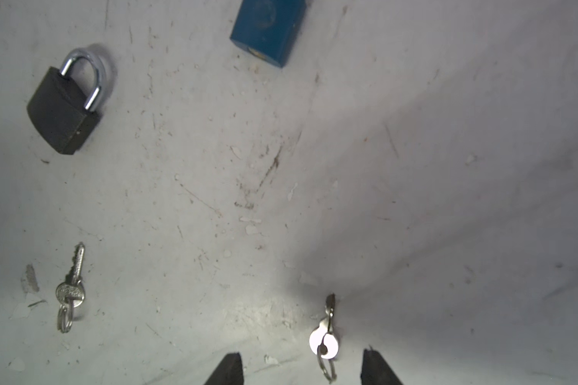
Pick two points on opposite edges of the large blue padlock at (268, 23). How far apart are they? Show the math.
Actual size ≈ 2.5 cm
Edges: (238, 13), (296, 33)
Size in pixels = √((296 − 238)² + (33 − 13)²) = 61 px
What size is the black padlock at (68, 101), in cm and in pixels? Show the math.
Actual size ≈ 5.1 cm
Edges: (45, 140), (97, 56)
Size in pixels = √((97 − 45)² + (140 − 56)²) = 99 px
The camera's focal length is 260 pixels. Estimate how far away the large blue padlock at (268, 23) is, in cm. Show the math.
Depth = focal length × actual size ÷ size in pixels = 260 × 2.5 ÷ 61 = 10.7 cm
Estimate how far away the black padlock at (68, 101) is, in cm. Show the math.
Depth = focal length × actual size ÷ size in pixels = 260 × 5.1 ÷ 99 = 13.4 cm
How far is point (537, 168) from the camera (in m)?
0.095
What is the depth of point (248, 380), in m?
0.139
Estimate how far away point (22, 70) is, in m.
0.152
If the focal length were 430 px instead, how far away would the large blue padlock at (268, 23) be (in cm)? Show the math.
Depth = focal length × actual size ÷ size in pixels = 430 × 2.5 ÷ 61 = 17.6 cm
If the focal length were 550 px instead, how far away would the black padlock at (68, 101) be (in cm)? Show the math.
Depth = focal length × actual size ÷ size in pixels = 550 × 5.1 ÷ 99 = 28.3 cm
